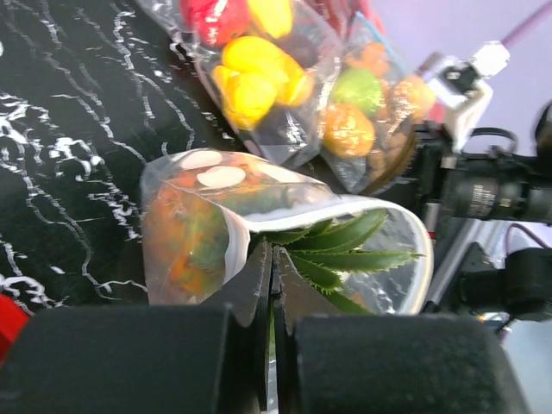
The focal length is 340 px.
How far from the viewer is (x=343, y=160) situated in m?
0.462

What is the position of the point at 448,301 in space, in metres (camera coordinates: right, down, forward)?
(0.259, 0.138, 0.503)

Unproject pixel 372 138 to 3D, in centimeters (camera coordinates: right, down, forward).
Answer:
(12.9, -9.7, 45.5)

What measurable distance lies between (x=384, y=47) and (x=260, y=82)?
0.290 meters

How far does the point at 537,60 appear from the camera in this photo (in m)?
0.565

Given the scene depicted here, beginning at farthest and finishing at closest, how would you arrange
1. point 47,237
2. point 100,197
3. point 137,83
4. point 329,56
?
1. point 329,56
2. point 137,83
3. point 100,197
4. point 47,237

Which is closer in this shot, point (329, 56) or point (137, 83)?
point (137, 83)

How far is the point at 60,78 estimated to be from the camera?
330 mm

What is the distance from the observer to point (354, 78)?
17.98 inches

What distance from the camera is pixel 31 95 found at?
313 millimetres

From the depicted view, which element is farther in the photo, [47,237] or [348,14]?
[348,14]

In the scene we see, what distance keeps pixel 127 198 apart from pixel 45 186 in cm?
6.8

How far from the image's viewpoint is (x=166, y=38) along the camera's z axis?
0.405 m

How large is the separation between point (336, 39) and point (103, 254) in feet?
1.185

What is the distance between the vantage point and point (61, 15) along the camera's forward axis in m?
0.350

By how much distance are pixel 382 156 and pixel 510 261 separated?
0.225 meters

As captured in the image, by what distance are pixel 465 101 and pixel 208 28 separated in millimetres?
285

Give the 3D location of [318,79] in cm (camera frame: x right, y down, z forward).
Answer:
(5.0, -15.8, 40.7)

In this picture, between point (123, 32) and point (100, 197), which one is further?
point (123, 32)

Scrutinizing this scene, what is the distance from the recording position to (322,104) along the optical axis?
406mm

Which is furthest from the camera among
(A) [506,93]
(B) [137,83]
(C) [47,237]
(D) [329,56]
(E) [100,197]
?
(A) [506,93]

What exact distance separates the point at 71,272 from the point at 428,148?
12.32 inches

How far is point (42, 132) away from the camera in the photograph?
308 millimetres
